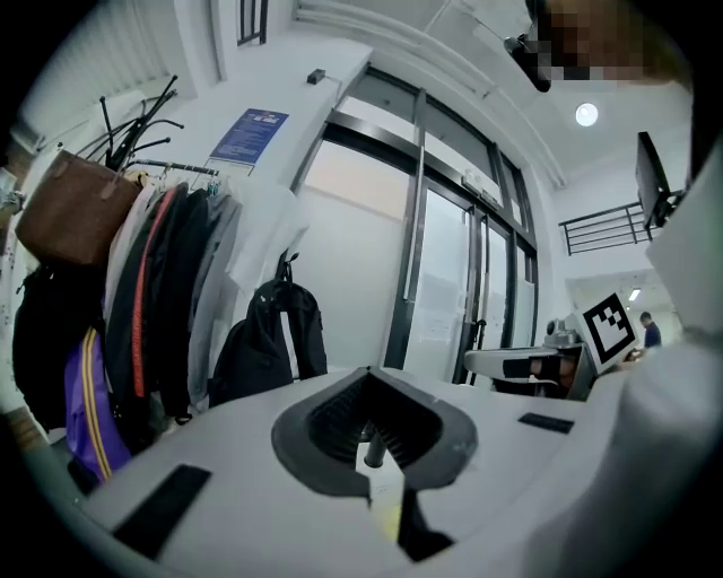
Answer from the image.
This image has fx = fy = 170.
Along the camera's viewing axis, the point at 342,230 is 1178 mm out.
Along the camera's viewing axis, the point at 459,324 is 1430 mm out.
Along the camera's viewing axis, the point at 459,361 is 1363 mm out.
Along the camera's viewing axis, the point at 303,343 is 512 mm out.
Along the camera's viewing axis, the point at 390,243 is 1284 mm out.
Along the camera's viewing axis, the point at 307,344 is 514 mm out.
